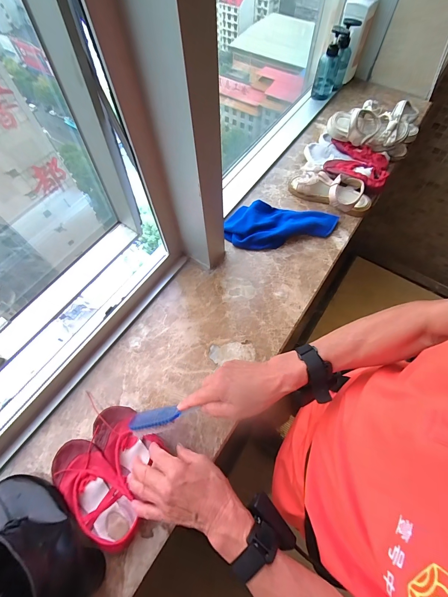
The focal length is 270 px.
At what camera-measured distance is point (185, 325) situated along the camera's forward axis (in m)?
0.555

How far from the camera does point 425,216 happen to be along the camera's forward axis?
123.3 cm

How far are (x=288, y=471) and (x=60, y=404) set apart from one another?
414 millimetres

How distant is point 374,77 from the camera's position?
0.850m

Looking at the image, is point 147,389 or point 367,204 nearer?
point 147,389

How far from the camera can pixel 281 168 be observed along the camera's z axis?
0.733 meters

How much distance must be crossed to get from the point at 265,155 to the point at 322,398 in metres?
1.109

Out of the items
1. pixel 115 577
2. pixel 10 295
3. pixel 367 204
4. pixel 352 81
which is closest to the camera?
pixel 115 577

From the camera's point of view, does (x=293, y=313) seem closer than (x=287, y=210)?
Yes

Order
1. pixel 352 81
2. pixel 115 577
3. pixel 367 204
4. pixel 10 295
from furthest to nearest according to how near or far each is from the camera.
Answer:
pixel 352 81, pixel 367 204, pixel 10 295, pixel 115 577

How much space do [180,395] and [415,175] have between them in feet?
4.190

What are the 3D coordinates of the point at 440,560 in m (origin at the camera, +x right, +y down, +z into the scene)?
(0.142, 0.173, 0.180)

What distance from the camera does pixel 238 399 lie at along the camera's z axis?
14.40 inches

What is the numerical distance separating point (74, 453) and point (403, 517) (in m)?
0.447

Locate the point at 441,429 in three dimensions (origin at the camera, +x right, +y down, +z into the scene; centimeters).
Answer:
(16.9, 10.2, 21.2)

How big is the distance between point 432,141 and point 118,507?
4.711ft

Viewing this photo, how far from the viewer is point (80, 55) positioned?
298 millimetres

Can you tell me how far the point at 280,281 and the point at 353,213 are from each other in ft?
0.845

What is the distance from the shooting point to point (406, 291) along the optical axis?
140.0 centimetres

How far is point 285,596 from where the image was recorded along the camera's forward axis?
0.954ft

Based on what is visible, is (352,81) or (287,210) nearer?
(287,210)

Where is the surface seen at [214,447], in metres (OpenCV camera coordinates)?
(-0.016, 0.249, 0.454)

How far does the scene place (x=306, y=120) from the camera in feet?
3.114
